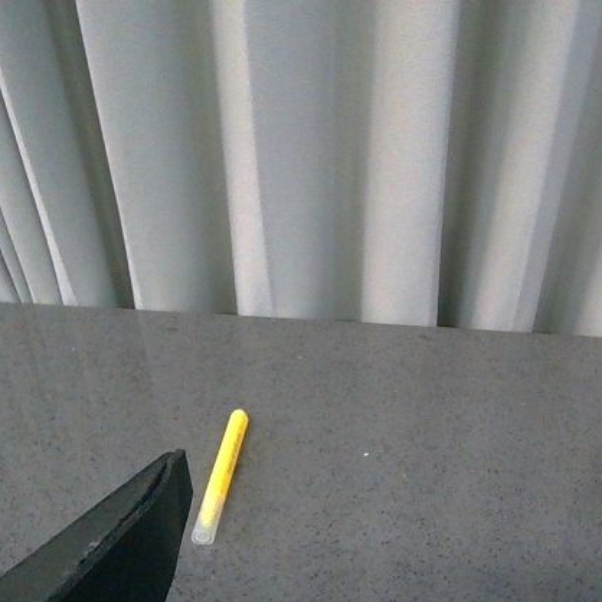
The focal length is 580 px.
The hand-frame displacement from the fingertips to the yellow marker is 11.6 cm left, 22.8 cm down and 23.1 cm forward.
